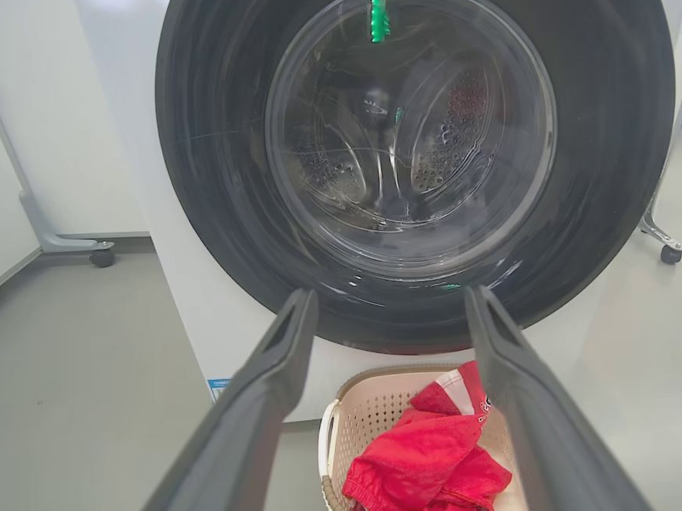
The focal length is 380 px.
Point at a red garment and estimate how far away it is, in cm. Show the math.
Location: (425, 474)
Edge pixels: (345, 481), (478, 438)
Span in pixels = √((478 − 345)² + (481 − 438)²) = 140 px
Real span ≈ 15.7 cm
Distance from the camera = focal length × real span ÷ span in pixels = 380 × 15.7 ÷ 140 = 42.6 cm
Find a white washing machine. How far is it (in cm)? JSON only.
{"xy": [394, 117], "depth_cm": 42.9}
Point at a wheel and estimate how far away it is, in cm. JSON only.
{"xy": [668, 254], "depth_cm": 107.2}
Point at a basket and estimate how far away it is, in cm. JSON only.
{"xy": [364, 412], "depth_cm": 52.8}
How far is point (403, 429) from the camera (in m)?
0.452
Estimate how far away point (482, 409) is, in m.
0.473
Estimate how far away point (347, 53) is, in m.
0.379
